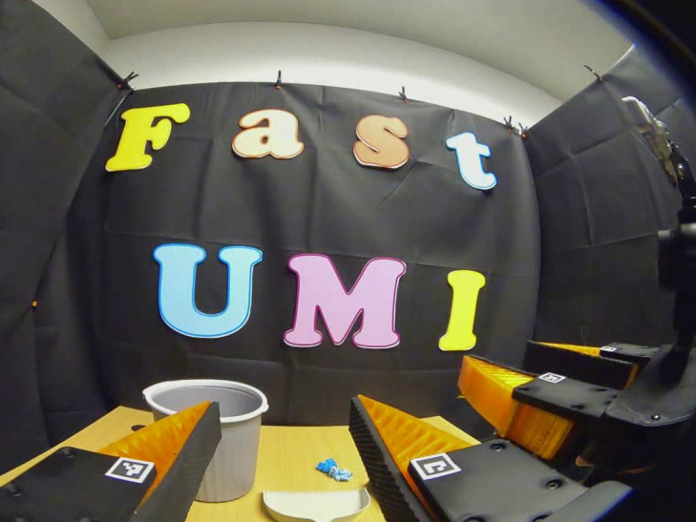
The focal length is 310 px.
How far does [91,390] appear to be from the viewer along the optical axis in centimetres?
65.4

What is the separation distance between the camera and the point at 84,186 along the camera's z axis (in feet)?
2.43

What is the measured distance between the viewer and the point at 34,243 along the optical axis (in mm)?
514

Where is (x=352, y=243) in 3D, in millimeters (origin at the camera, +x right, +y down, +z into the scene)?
(16, -58, 914)

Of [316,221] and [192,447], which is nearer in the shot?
[192,447]

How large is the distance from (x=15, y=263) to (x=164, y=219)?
0.49 metres

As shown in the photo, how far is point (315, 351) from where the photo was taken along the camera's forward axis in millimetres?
858

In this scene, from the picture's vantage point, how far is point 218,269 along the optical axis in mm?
816

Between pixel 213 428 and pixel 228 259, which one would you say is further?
pixel 228 259

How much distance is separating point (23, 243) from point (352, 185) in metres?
1.01

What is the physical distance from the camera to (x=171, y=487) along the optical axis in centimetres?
5.4

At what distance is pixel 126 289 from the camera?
744 mm

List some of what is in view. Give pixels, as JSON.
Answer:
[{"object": "bin", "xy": [238, 451]}]

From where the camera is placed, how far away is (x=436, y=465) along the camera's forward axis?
0.07m

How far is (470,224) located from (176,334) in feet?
3.40

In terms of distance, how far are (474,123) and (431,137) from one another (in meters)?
0.28

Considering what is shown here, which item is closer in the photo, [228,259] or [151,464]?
[151,464]

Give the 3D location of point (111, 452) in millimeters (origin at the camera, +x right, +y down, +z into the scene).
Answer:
(-76, 76, 60)
